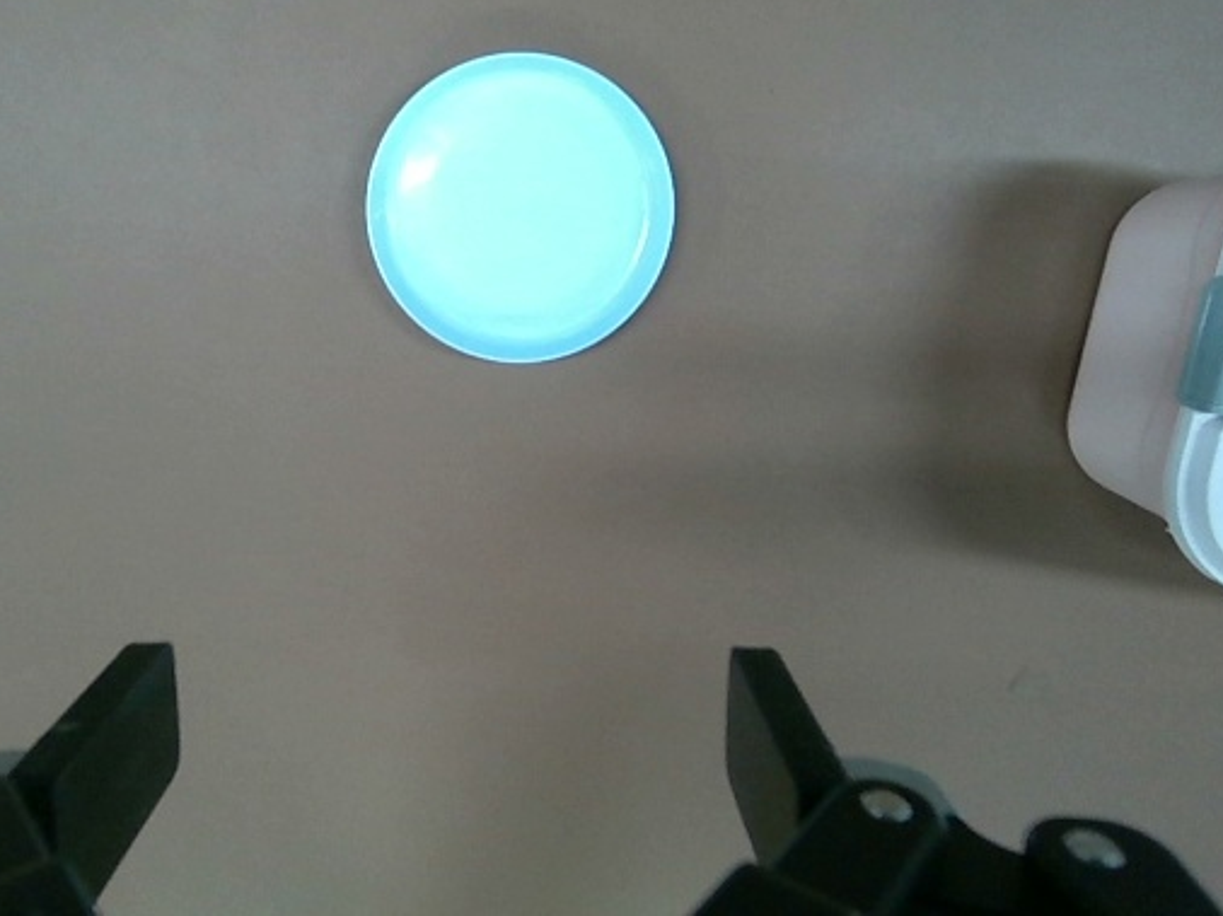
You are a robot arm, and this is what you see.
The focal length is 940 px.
**Grasp planning: width of the light-blue plate?
A) 7 in
B) 5 in
C) 18 in
D) 12 in**
A

**Between the box and the light-blue plate, what's closest to the camera?
A) the box
B) the light-blue plate**
A

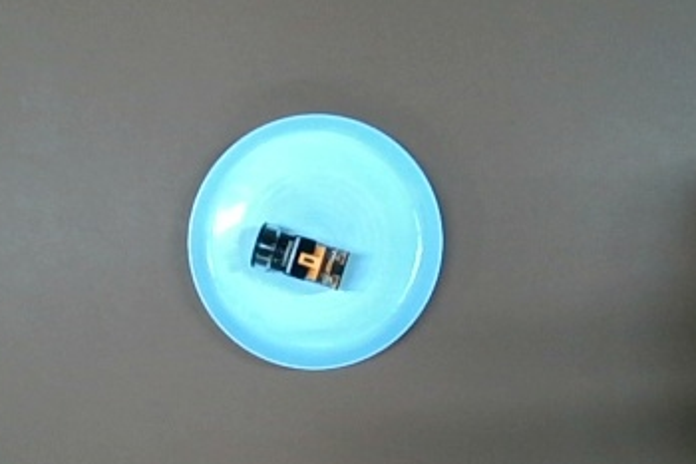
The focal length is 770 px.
**Grasp planning: width of the plate?
A) 30 in
B) 61 in
C) 15 in
D) 7 in**
D

